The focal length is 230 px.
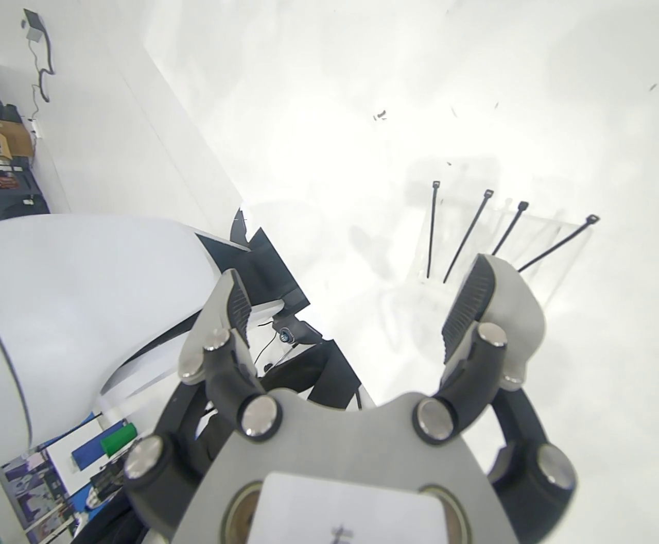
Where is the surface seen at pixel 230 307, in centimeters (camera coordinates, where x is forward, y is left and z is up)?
(9.8, 5.1, -2.3)

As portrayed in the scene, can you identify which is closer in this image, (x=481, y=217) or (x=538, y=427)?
(x=538, y=427)

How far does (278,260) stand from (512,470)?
0.685 meters

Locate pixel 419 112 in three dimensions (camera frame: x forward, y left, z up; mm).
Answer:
(191, -59, 119)

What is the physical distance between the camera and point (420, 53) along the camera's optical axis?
0.593 feet

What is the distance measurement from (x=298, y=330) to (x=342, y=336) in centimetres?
54.9

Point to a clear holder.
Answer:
(553, 262)

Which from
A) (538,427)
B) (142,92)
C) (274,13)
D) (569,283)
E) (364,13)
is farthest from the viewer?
(142,92)

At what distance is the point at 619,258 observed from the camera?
15.5 cm

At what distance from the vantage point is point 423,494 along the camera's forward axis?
4.5cm

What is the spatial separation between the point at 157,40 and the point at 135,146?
2.038 m

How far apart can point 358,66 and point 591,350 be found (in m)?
0.301

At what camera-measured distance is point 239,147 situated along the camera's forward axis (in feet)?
0.985

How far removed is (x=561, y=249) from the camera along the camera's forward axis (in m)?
0.169

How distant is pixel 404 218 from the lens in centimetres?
21.9

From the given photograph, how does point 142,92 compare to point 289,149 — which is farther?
point 142,92

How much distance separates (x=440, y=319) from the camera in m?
0.227

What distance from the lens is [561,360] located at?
0.610 ft
